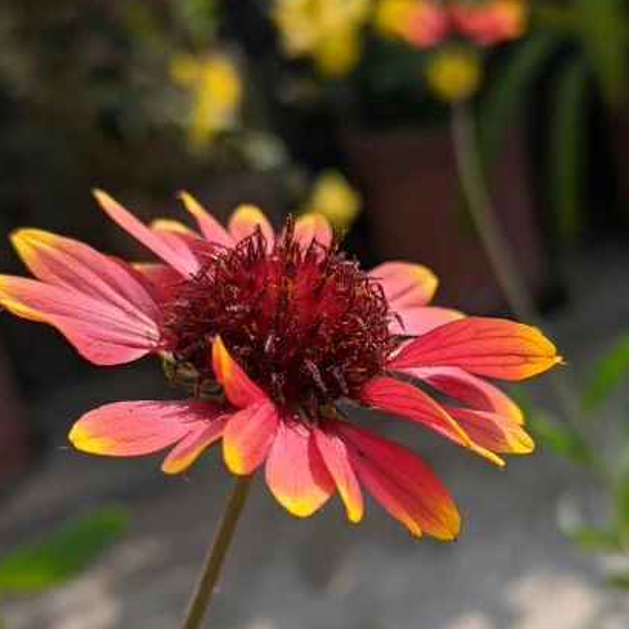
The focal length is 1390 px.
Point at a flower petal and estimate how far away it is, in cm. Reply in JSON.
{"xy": [480, 349], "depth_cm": 16.5}
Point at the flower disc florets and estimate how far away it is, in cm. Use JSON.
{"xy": [284, 322], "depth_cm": 17.3}
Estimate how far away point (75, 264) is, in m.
0.17
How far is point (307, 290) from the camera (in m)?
0.18
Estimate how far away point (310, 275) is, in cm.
17.7
